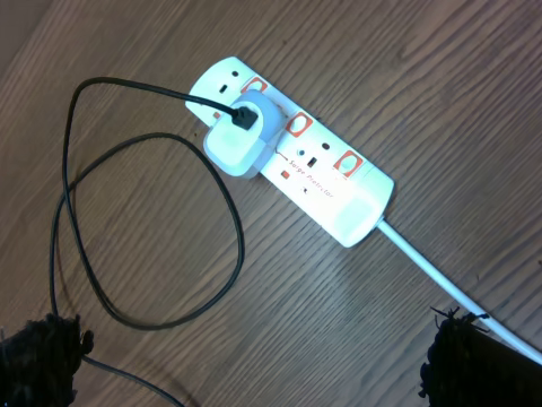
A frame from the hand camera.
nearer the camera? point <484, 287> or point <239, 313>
point <484, 287>

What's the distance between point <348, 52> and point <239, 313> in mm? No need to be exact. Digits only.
259

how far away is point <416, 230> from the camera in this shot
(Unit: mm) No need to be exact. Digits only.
304

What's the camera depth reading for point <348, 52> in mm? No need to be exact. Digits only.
327

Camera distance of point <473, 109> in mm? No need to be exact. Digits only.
295

